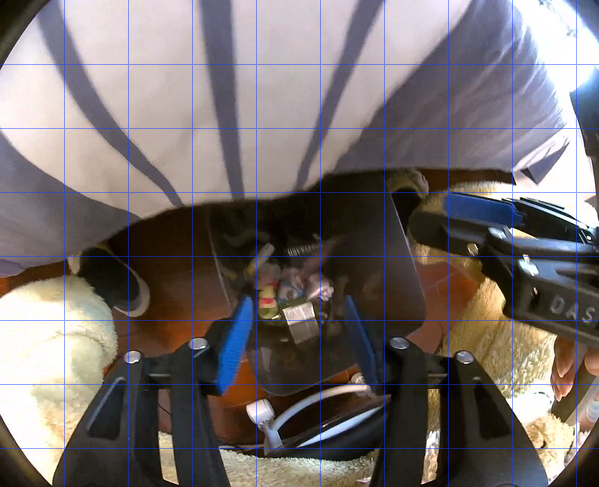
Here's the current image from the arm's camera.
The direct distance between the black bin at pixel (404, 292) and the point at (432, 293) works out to three hundred thirty-four millimetres.
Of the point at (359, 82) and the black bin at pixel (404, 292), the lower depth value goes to the point at (359, 82).
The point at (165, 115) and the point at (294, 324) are three hundred sixty-eight millimetres apart.
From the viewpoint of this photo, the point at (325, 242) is four hundred eleven millimetres away.
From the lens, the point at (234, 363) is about eighty-two millimetres away.
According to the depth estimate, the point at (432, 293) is four hundred ninety-six millimetres from the camera.
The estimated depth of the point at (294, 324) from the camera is three hundred eighty-one millimetres.
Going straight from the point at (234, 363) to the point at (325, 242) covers three hundred forty-one millimetres.
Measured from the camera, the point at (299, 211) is four hundred twenty-six millimetres away.
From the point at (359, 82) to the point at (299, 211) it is three hundred thirty-nine millimetres.
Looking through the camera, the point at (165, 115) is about seventy-three millimetres away.
